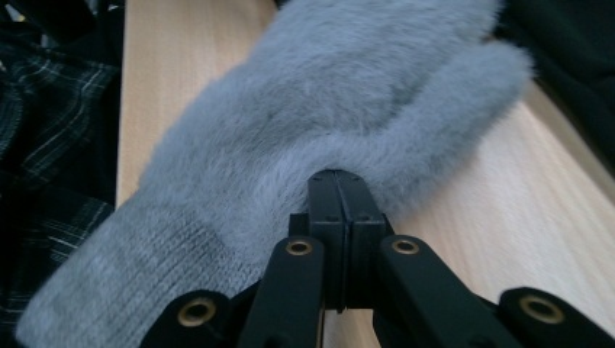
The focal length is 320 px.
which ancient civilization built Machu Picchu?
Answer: the Inca
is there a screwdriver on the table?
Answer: No, there's no screwdriver in view.
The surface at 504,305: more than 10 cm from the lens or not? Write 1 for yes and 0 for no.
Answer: 0
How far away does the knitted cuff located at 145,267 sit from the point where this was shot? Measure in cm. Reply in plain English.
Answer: From the viewpoint of this photo, the knitted cuff located at 145,267 is 9.6 cm away.
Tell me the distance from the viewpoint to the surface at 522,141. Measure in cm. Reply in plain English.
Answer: Judging by eye, the surface at 522,141 is 12.4 cm from the camera.
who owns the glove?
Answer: can't tell from the photo
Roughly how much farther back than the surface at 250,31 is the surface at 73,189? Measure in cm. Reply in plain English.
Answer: The depth offset of the surface at 73,189 relative to the surface at 250,31 is 5.9 cm.
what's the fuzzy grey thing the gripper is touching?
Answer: It's a fluffy grey glove or mitten.
